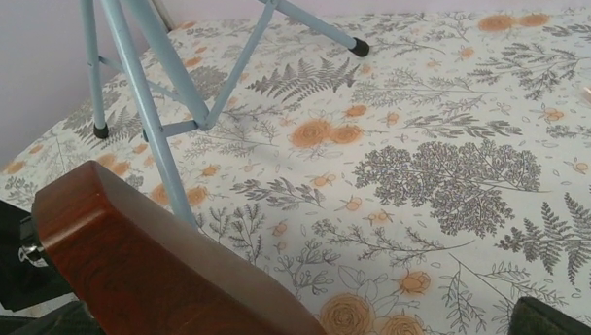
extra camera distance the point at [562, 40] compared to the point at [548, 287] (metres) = 0.18
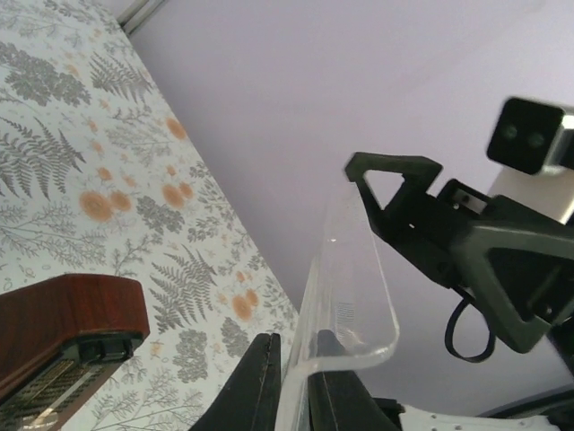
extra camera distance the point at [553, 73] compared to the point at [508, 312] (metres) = 0.41
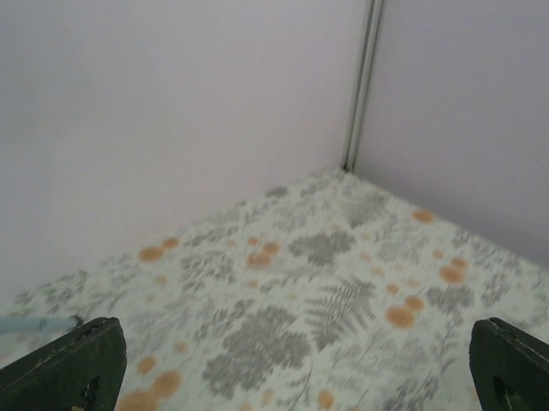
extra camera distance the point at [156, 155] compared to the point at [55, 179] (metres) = 0.09
